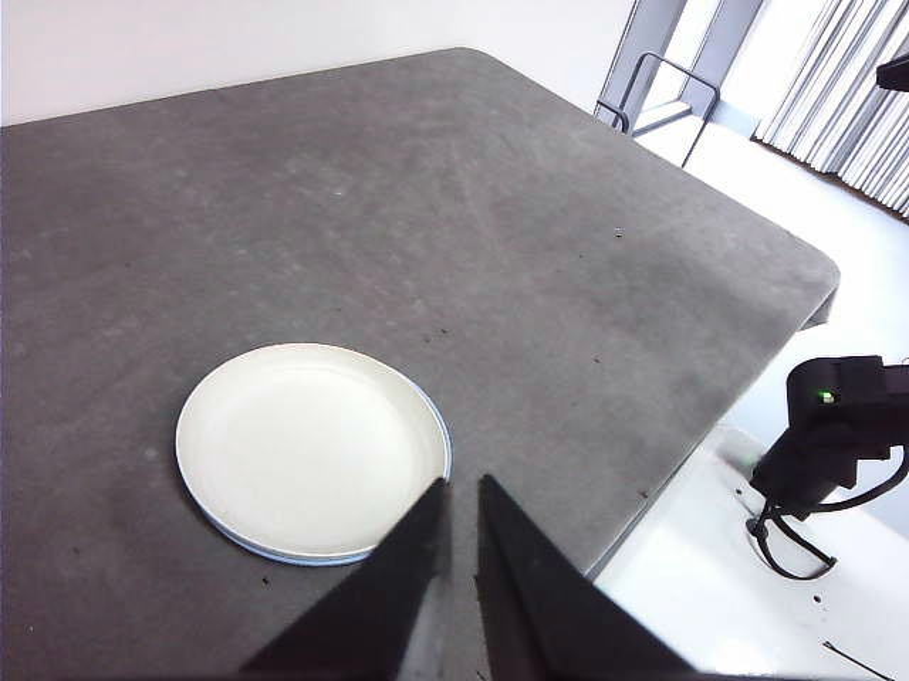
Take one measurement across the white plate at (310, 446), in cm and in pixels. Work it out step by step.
Real size ~ 19.7 cm
Edges: (220, 529), (388, 367)
Size in pixels = sqrt((388 - 220)**2 + (529 - 367)**2) = 233 px
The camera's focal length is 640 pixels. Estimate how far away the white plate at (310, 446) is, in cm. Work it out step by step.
Distance = focal length * real size / size in pixels = 640 * 19.7 / 233 = 54.1 cm
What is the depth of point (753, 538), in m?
0.577
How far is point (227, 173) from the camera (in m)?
0.768
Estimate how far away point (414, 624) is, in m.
0.083
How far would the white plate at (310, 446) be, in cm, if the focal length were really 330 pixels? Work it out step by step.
Distance = focal length * real size / size in pixels = 330 * 19.7 / 233 = 27.9 cm
